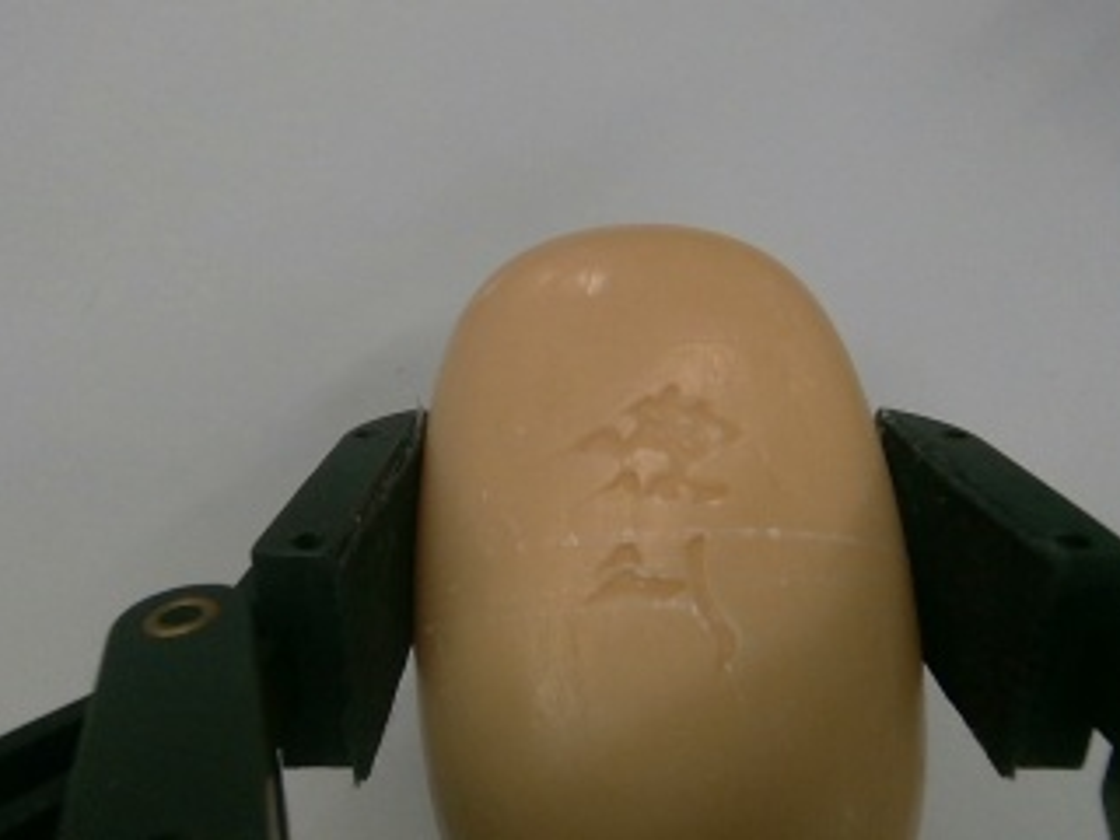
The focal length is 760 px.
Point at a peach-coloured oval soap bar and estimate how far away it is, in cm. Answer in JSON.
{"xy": [670, 656], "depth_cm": 7.1}
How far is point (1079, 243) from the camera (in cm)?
18.5
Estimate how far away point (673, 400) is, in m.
0.081
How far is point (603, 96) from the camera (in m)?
0.211
